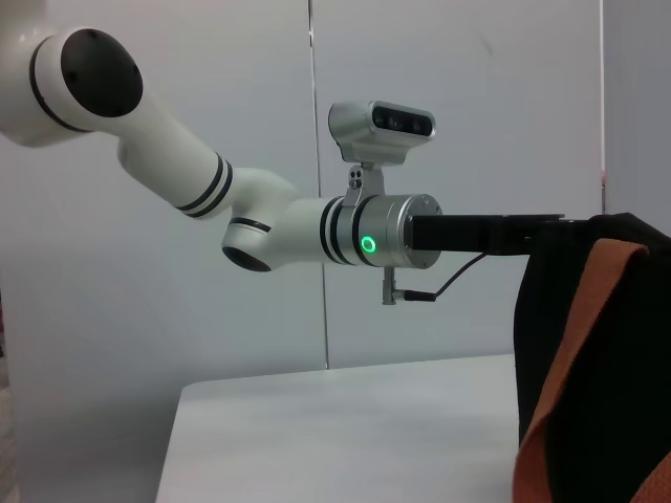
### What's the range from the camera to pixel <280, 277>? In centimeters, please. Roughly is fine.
84 cm

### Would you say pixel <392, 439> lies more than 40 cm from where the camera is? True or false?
true

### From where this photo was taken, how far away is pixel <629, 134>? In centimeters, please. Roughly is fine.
87 cm

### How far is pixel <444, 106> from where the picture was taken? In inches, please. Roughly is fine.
34 in

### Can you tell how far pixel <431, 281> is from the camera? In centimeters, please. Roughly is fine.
87 cm

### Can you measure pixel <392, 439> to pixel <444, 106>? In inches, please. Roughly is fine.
18 in

